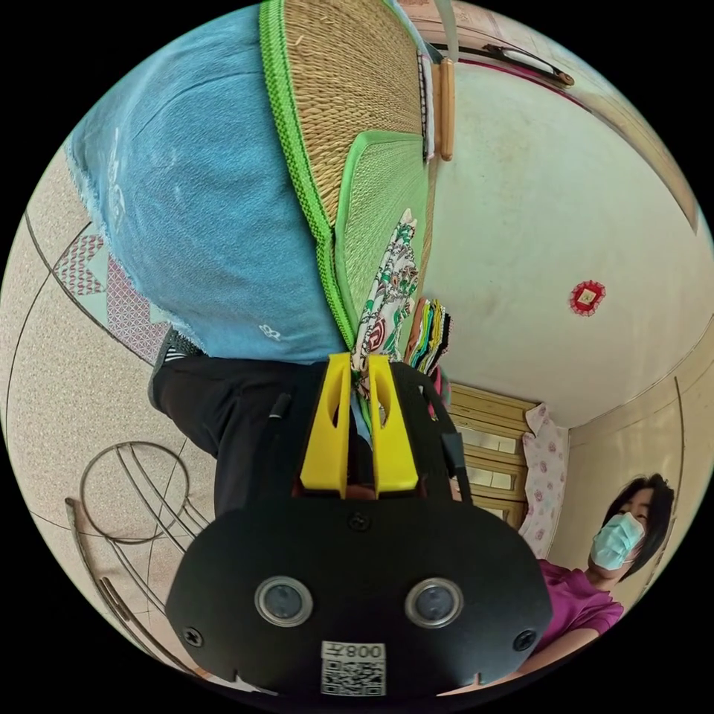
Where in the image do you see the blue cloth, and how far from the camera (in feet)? column 200, row 216, 0.3 feet
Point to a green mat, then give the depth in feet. column 372, row 201, 0.7 feet
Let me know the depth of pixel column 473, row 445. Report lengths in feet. 7.3
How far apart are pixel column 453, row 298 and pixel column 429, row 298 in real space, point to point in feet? 0.7
